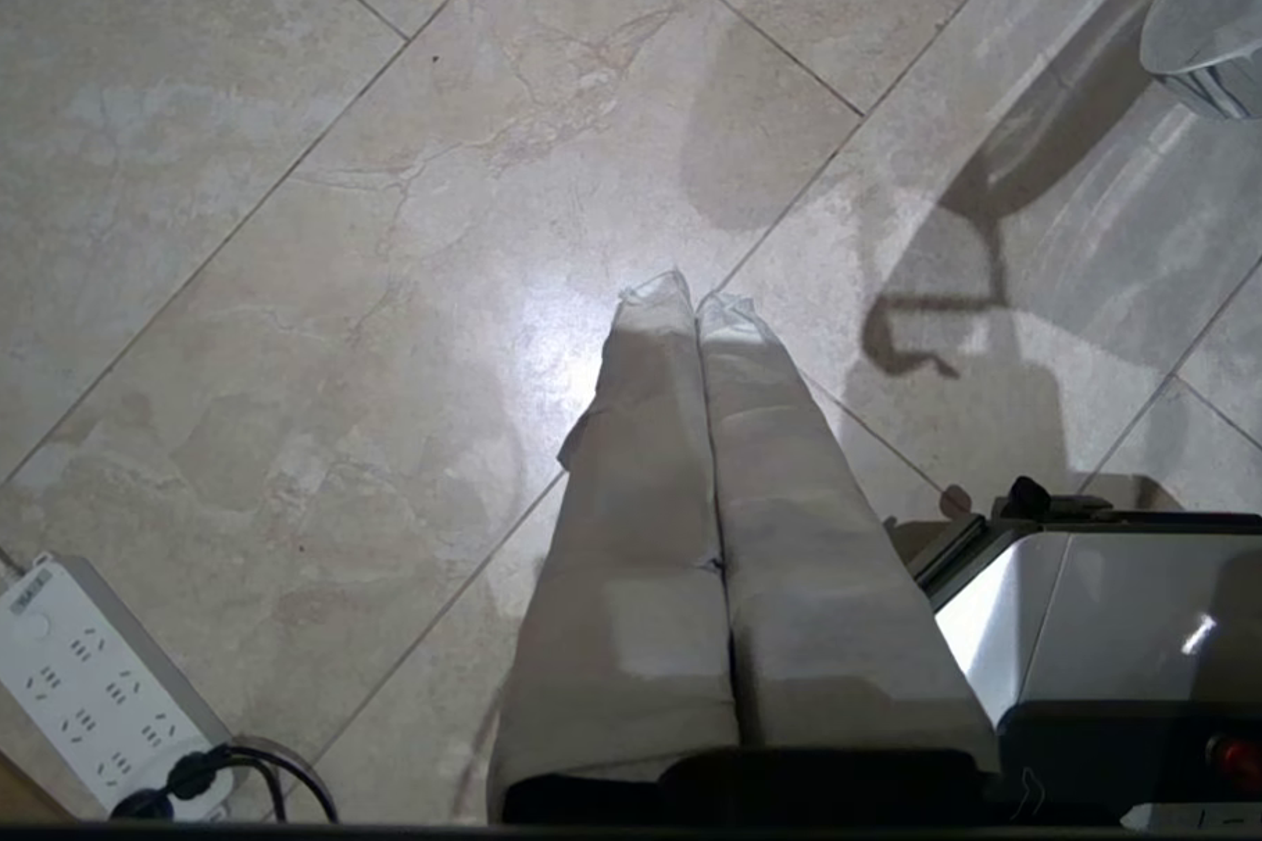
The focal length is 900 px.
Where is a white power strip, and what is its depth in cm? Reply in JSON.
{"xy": [89, 680], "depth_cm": 69.9}
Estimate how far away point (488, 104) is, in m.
0.760
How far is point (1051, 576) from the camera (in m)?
0.483
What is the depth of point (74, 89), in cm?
75.3
